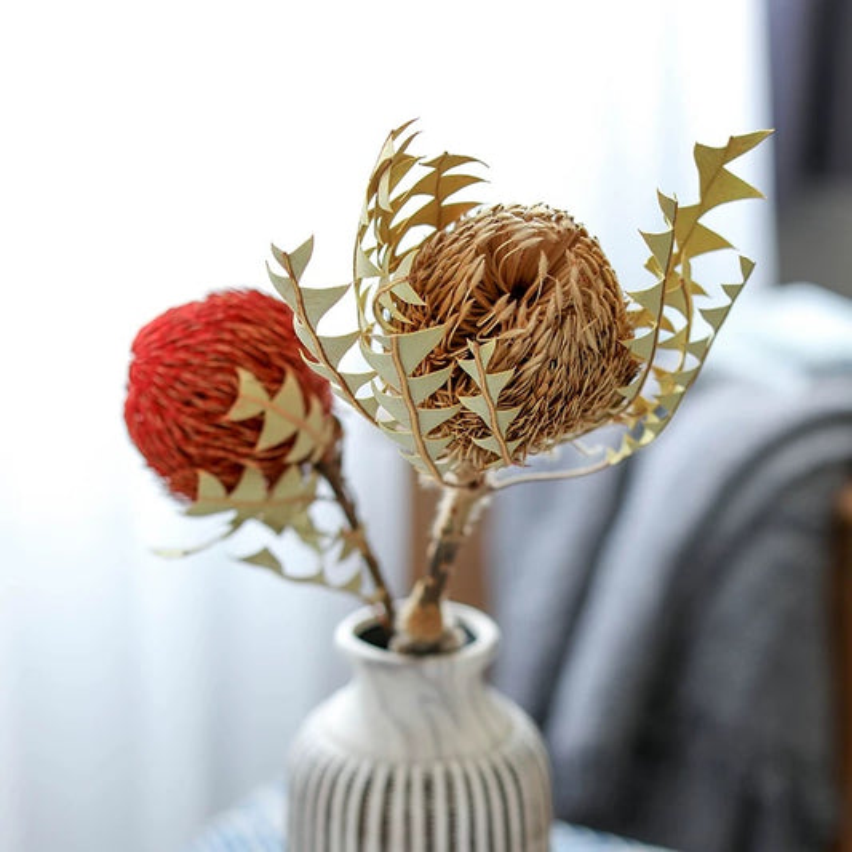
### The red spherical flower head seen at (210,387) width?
7.3 cm wide.

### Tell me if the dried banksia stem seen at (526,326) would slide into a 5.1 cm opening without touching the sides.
nope

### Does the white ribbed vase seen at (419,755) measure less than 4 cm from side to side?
nope

